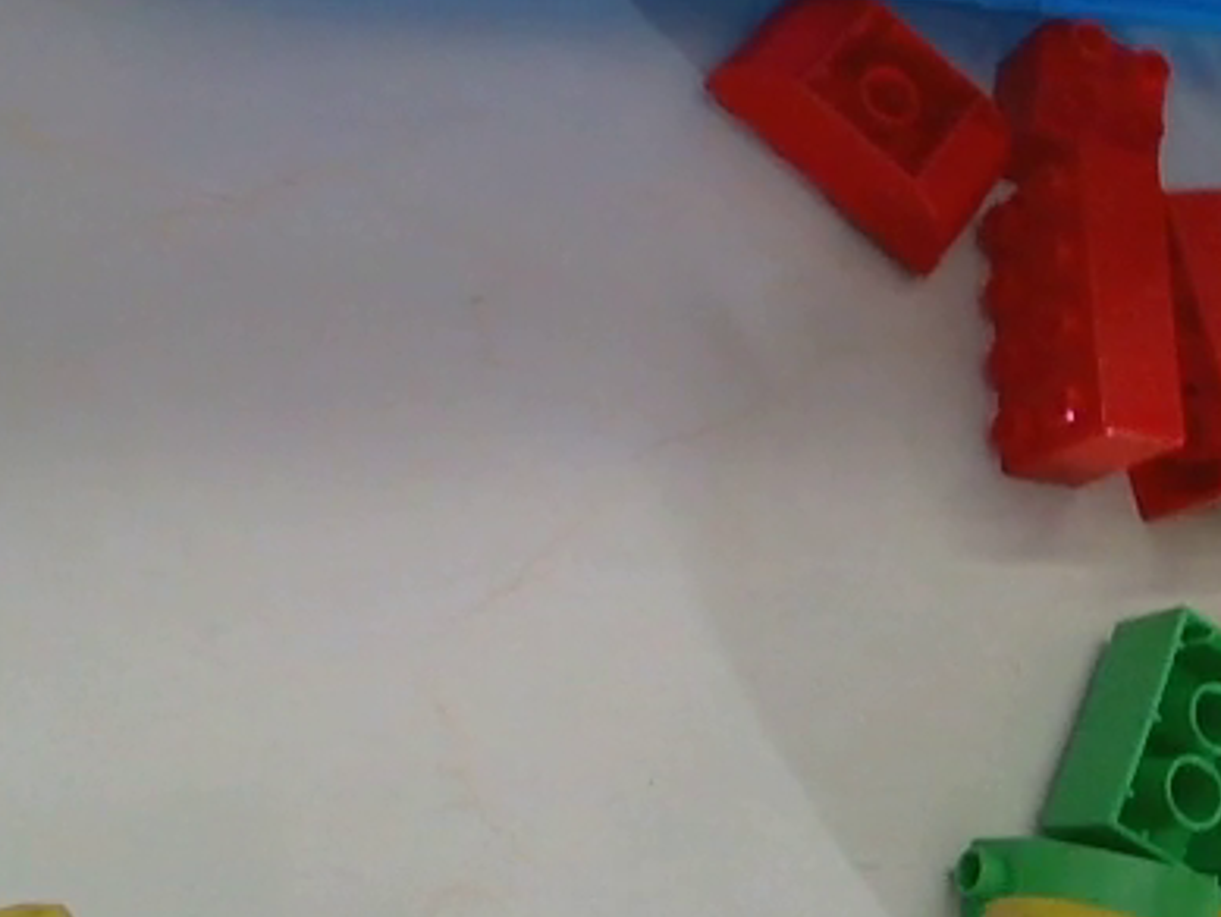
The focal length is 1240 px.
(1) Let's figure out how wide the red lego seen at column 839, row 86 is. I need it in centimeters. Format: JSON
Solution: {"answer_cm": 3.7}
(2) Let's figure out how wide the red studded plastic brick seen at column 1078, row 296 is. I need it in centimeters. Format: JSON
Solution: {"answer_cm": 3.4}
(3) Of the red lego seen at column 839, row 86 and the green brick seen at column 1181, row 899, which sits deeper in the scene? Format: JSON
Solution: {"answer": "red lego"}
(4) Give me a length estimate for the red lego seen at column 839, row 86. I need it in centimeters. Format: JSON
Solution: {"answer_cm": 5.8}
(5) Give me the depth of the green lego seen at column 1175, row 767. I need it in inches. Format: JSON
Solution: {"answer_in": 8.9}
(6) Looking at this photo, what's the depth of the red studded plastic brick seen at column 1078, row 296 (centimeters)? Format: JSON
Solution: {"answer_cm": 24.3}
